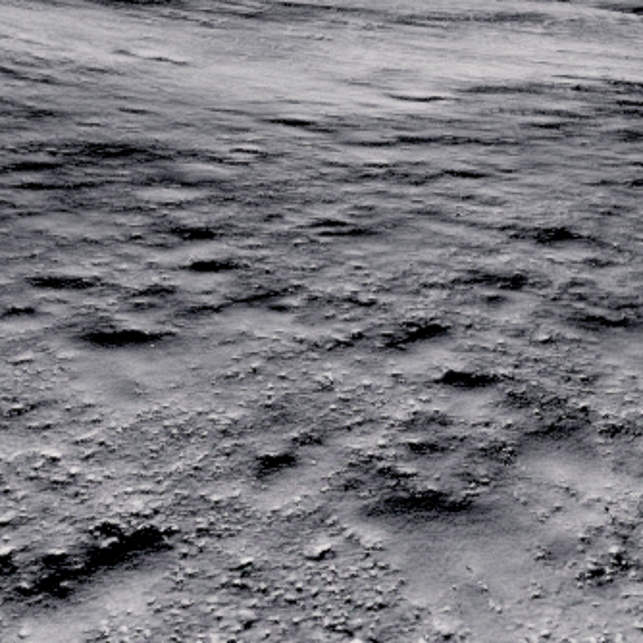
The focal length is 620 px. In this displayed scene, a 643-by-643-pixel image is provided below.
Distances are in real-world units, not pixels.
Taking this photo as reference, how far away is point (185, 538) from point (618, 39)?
36.9m

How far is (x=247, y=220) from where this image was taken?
412 inches

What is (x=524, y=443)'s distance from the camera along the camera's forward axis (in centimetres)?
569

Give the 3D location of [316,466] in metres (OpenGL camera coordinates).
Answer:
(-0.02, -1.33, -5.54)

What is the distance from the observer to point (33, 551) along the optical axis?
490 centimetres

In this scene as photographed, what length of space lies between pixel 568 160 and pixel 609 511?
10.9 meters

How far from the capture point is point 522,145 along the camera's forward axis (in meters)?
14.7

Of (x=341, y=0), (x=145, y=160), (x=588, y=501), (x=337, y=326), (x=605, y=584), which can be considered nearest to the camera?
(x=605, y=584)

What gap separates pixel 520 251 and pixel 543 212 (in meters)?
1.93

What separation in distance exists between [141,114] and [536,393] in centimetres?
1224

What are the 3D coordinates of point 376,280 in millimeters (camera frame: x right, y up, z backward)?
(817, 542, -8677)

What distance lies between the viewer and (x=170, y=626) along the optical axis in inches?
168

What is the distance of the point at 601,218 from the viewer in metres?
10.8

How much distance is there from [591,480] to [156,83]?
53.6 feet

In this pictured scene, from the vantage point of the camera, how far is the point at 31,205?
10.8 meters

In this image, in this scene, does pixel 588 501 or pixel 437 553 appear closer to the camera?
pixel 437 553

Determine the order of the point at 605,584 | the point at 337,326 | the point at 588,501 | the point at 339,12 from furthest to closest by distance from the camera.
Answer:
the point at 339,12, the point at 337,326, the point at 588,501, the point at 605,584

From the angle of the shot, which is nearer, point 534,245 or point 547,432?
point 547,432

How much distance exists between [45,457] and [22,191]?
669 centimetres

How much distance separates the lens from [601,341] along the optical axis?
23.9 feet

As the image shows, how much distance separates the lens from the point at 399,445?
5.73 metres

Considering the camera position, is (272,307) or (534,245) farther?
(534,245)

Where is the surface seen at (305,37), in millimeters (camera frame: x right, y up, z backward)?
(-344, 11215, -26772)
